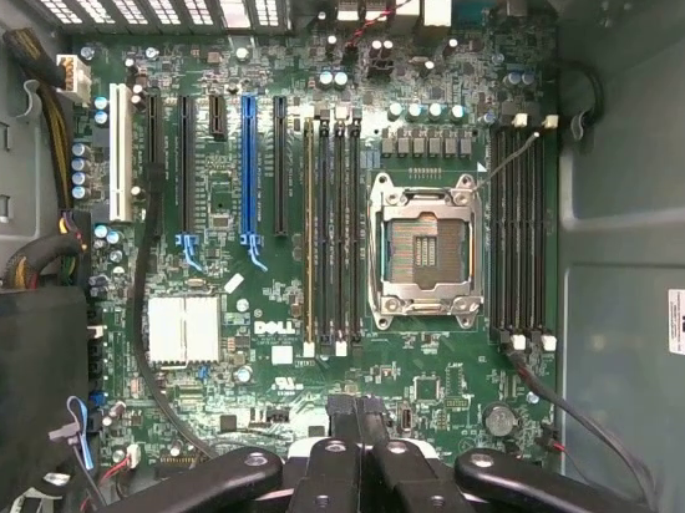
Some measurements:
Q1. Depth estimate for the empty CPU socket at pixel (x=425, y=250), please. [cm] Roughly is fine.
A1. 33 cm

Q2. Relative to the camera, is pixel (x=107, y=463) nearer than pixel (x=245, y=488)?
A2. no

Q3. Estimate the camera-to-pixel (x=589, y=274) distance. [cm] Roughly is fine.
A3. 31 cm

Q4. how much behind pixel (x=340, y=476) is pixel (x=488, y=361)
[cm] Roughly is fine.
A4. 24 cm

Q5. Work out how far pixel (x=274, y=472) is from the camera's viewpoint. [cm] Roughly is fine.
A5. 10 cm

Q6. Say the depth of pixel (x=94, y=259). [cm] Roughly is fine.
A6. 32 cm

